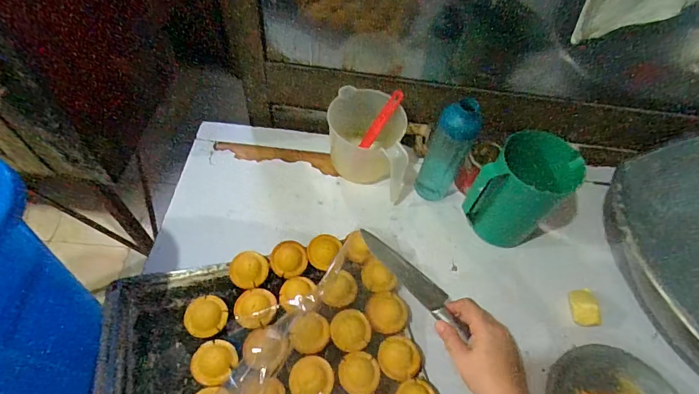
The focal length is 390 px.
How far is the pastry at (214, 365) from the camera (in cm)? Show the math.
Endpoints: (190, 361), (238, 361)
Real size ≈ 7.3 cm
Size in pixels = 238 − 190 = 48 px
Depth = focal length × real size / size in pixels = 390 × 7.3 / 48 = 59.3 cm
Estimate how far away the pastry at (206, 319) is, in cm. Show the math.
Endpoints: (183, 317), (228, 317)
Real size ≈ 7.2 cm
Size in pixels = 228 − 183 = 45 px
Depth = focal length × real size / size in pixels = 390 × 7.2 / 45 = 62.4 cm
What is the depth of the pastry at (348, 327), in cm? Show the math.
Endpoints: (350, 308), (350, 352)
Real size ≈ 6.9 cm
Size in pixels = 352 − 308 = 44 px
Depth = focal length × real size / size in pixels = 390 × 6.9 / 44 = 61.2 cm
